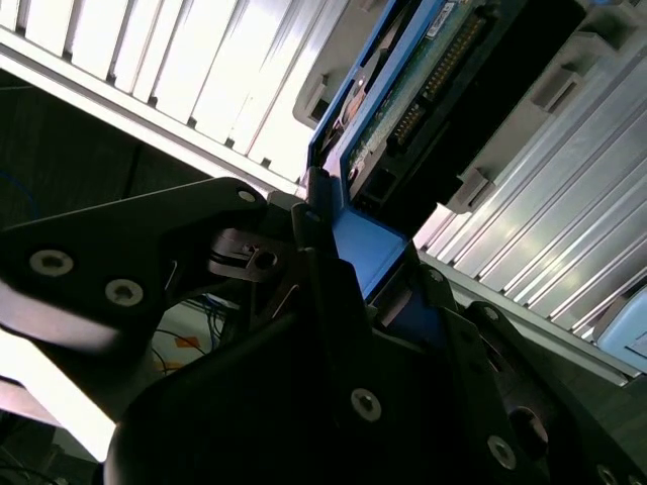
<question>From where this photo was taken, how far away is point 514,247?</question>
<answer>Depth: 17.5 inches.</answer>
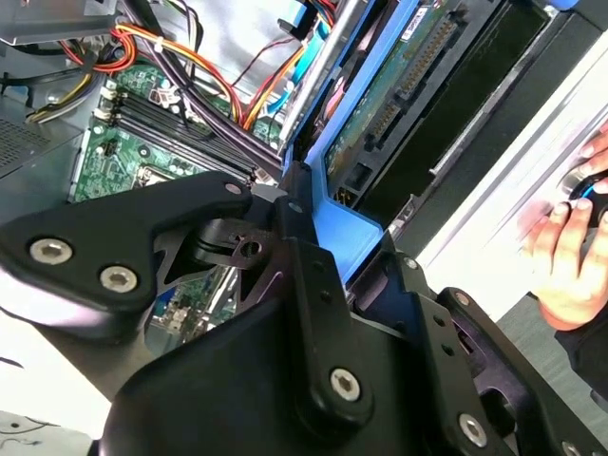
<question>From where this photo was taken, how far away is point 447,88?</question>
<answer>Depth: 4.8 inches.</answer>
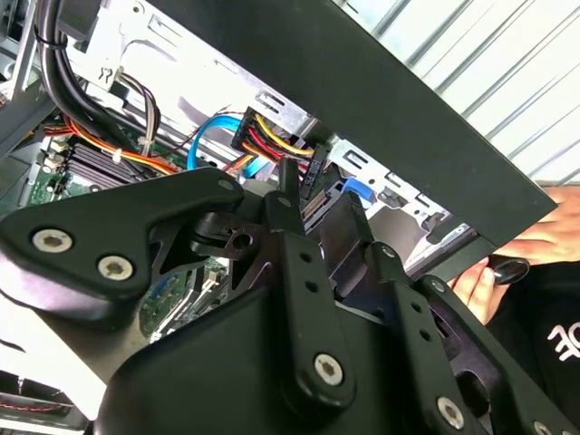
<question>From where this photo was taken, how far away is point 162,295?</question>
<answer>Depth: 16.7 inches.</answer>
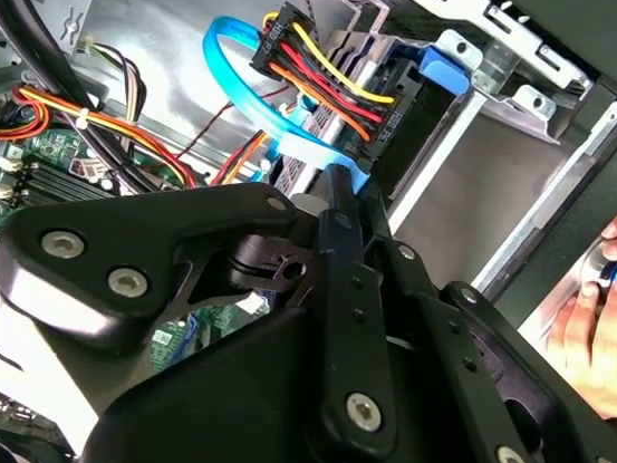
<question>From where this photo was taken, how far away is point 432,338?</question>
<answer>Depth: 3.5 inches.</answer>
